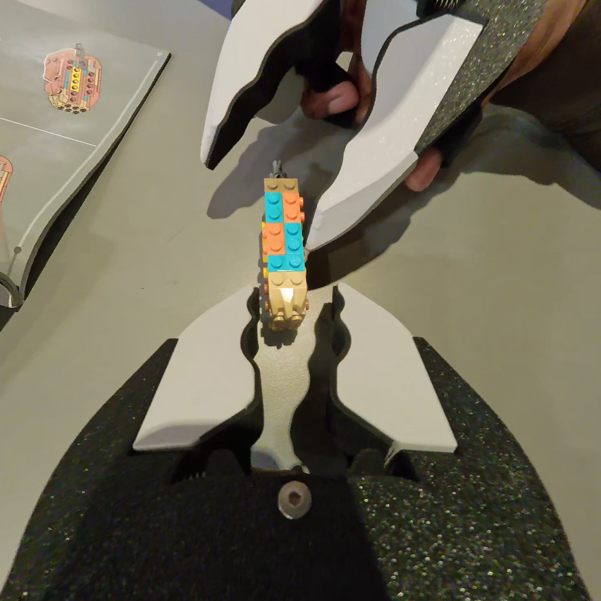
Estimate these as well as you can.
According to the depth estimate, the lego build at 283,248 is 12.4 cm from the camera.
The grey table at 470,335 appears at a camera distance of 16.4 cm.
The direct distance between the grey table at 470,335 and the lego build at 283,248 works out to 12.1 cm.
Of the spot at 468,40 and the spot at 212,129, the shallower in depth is the spot at 468,40.
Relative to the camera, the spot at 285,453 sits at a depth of 13.3 cm.
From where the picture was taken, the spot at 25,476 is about 11.7 cm away.
